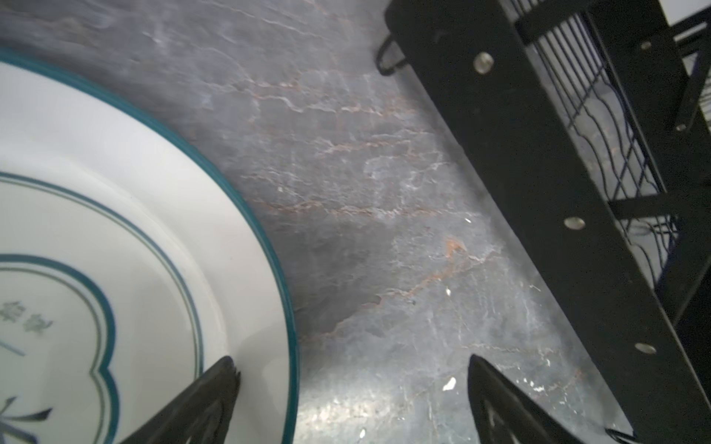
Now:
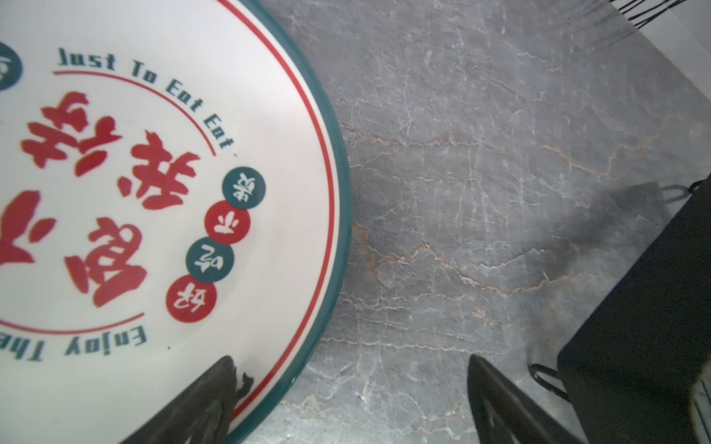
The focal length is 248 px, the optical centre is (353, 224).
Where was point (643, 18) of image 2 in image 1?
out of view
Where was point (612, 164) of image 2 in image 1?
out of view
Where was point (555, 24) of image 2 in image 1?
out of view
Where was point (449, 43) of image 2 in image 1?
out of view
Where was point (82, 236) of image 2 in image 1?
out of view
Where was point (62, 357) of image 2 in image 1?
out of view
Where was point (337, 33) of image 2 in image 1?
out of view
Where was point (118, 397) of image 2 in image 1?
out of view
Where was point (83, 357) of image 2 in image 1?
out of view
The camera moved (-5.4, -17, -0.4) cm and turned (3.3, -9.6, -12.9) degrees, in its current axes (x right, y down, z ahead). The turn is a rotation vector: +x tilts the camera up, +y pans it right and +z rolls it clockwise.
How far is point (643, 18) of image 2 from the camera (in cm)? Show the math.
In image 1: out of view, so can't triangulate
Estimated depth ~ 27.9 cm
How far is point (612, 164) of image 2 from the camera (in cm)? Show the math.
In image 1: out of view, so can't triangulate
Estimated depth ~ 21.7 cm
